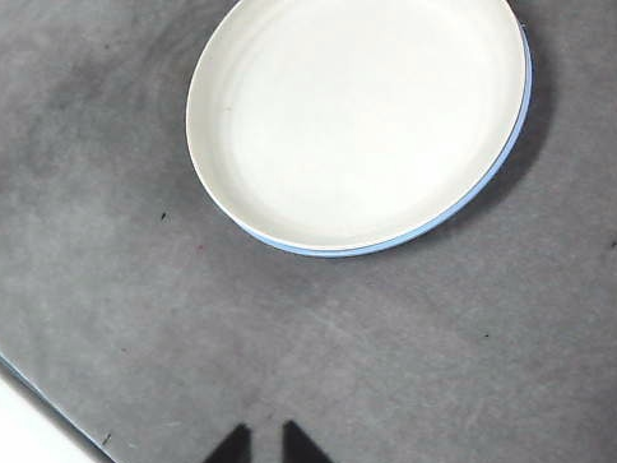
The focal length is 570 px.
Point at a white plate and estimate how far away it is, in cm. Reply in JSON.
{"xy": [348, 121], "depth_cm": 36.6}
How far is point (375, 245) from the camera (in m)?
0.316
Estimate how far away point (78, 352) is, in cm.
40.4
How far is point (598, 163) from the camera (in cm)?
30.5
